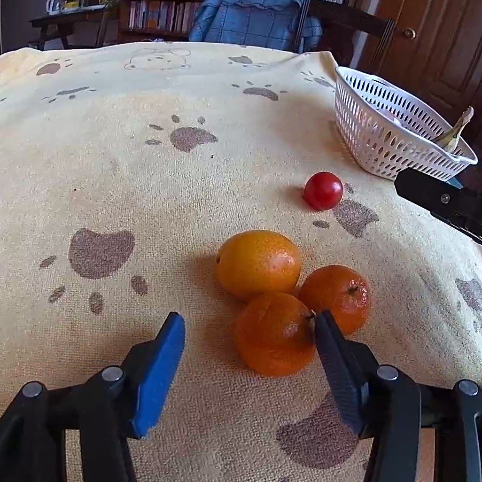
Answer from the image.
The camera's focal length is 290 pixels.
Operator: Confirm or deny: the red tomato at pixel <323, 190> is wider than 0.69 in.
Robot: yes
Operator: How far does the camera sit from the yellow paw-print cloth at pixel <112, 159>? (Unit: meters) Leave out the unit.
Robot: 0.209
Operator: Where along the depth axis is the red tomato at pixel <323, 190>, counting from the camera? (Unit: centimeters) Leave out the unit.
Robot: 20.7
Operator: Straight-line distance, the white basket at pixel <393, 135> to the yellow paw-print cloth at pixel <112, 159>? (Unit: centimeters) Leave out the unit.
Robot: 23.6
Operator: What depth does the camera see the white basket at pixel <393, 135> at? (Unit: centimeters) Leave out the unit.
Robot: 21.3
